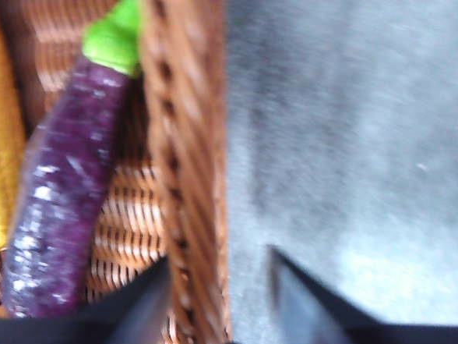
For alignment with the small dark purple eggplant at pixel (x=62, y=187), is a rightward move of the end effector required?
no
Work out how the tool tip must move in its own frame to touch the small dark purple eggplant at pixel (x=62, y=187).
2.4 inches to the left, 1.0 inches up, 0.6 inches forward
